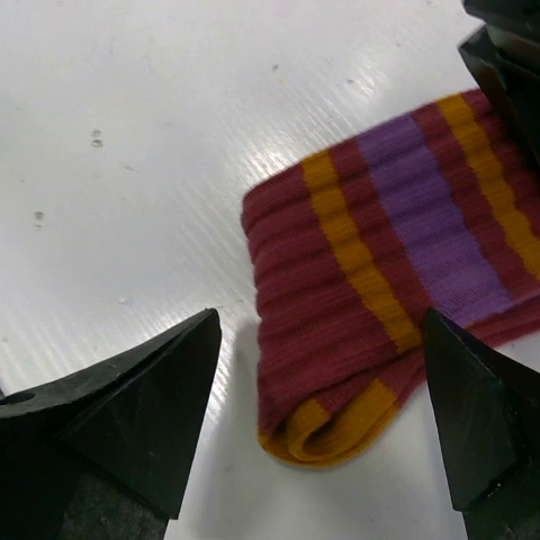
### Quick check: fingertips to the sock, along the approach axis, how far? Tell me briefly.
To be level with the sock, the gripper must still advance 27 mm.

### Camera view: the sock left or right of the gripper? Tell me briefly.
With the gripper as reference, the sock sits to the right.

